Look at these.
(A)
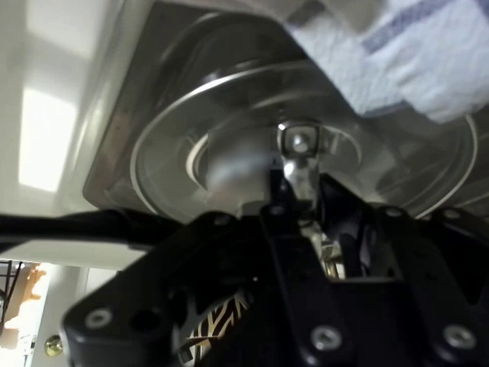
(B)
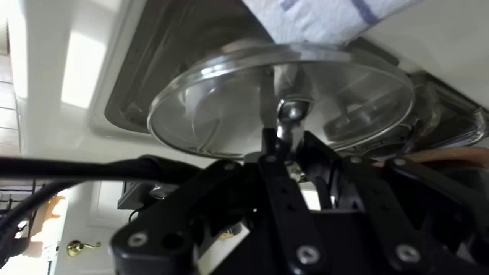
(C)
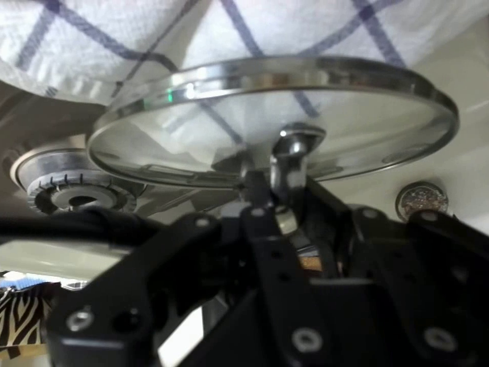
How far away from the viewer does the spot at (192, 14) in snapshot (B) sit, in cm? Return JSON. {"result_cm": 16.1}
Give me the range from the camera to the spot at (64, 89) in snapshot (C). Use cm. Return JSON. {"result_cm": 15.7}
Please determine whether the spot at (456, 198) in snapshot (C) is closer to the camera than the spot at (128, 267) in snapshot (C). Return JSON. {"result": false}
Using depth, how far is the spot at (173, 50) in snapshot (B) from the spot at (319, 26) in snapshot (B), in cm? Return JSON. {"result_cm": 9.4}
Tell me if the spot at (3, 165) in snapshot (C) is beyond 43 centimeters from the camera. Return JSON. {"result": false}
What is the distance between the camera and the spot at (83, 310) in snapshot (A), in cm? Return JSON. {"result_cm": 8.5}
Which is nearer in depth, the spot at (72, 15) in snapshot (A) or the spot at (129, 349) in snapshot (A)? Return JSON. {"result": "spot at (129, 349) in snapshot (A)"}
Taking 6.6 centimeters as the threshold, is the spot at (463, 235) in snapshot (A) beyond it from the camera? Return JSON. {"result": true}
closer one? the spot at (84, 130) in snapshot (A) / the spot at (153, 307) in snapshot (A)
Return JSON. {"result": "spot at (153, 307) in snapshot (A)"}
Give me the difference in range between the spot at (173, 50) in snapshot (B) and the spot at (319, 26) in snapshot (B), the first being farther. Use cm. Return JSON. {"result_cm": 4.1}
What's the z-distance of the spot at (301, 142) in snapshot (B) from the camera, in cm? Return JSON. {"result_cm": 16.2}
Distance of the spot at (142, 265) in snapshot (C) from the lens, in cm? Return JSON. {"result_cm": 10.1}
